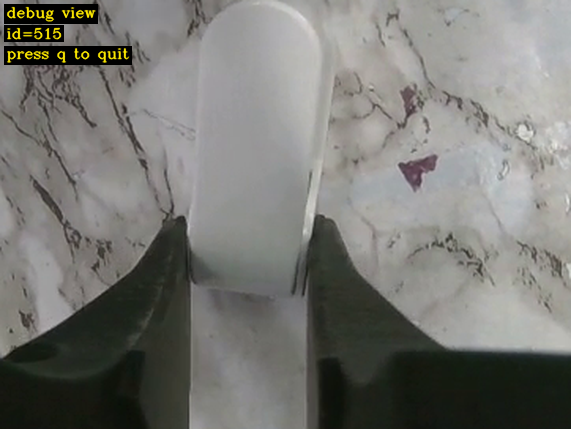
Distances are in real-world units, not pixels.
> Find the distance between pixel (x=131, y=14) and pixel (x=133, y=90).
0.019m
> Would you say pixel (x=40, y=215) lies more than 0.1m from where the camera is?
Yes
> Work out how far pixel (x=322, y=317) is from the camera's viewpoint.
0.090m
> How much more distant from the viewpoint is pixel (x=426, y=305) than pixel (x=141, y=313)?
0.066m
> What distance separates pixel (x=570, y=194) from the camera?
0.149m
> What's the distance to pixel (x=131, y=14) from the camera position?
0.148m
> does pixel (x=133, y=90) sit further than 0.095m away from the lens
Yes
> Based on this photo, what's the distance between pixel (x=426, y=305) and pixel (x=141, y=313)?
0.087m
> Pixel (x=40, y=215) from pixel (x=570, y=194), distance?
0.133m
